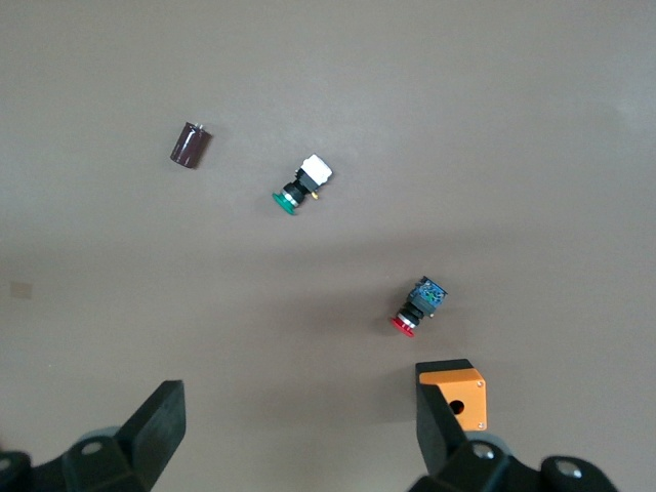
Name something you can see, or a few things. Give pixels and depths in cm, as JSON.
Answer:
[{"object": "orange box", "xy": [456, 387], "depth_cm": 50.2}]

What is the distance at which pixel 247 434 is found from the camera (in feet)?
1.915

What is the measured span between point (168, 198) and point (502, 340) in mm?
500

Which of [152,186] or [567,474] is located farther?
[152,186]

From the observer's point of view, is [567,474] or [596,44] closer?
[567,474]

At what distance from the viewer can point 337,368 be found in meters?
0.565

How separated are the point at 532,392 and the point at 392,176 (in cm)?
37.1

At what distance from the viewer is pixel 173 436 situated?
139mm

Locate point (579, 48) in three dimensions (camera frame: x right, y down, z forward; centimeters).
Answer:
(31.2, -25.0, 49.2)

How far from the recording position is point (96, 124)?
20.16 inches

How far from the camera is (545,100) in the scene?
0.503 m

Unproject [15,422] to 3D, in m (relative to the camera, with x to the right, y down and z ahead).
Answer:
(-0.467, 0.260, 0.584)

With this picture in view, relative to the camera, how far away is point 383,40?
49.3 cm

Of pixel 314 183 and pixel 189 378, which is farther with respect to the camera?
pixel 189 378

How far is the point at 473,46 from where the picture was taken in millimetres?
493

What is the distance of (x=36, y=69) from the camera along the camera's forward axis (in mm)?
502

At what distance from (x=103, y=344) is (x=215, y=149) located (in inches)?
12.75

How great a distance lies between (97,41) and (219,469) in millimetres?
617
